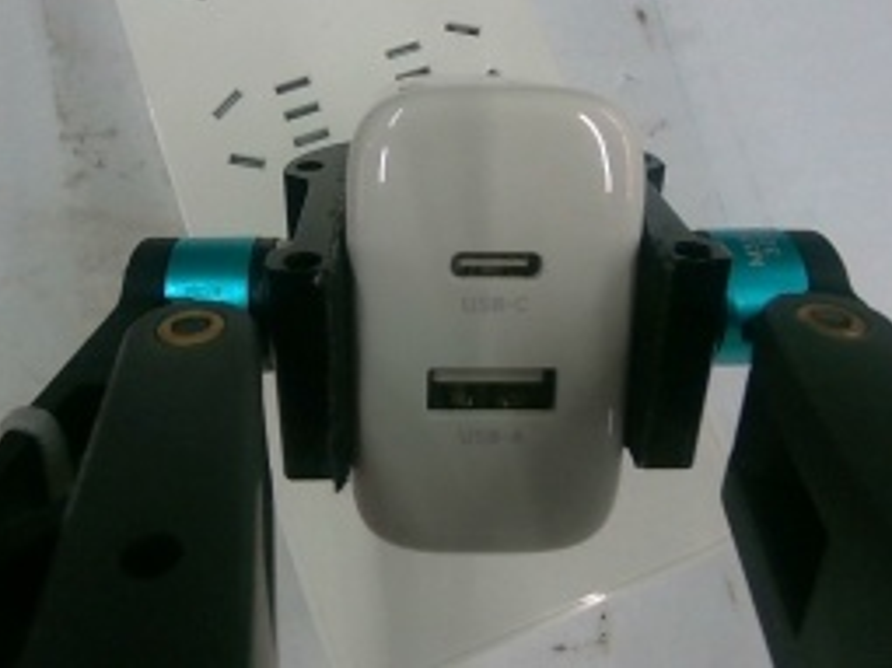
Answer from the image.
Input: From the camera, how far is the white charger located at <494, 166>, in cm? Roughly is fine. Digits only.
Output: 9
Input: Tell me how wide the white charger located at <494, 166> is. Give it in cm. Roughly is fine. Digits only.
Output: 3
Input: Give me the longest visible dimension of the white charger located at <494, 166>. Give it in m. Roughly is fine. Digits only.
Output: 0.06
